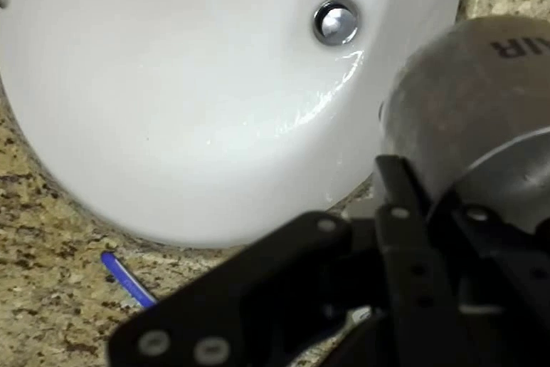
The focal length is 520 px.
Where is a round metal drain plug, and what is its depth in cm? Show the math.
Pixel: (336, 21)
Edge pixels: (313, 22), (358, 22)
Apparent span = 358 − 313 = 45 px
Physical span ≈ 5.0 cm
Depth = focal length × physical span ÷ apparent span = 520 × 5.0 ÷ 45 = 57.8 cm
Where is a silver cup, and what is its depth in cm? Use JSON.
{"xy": [520, 127], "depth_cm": 13.3}
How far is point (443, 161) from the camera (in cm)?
14.4
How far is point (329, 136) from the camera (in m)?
0.58
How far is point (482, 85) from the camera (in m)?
0.15
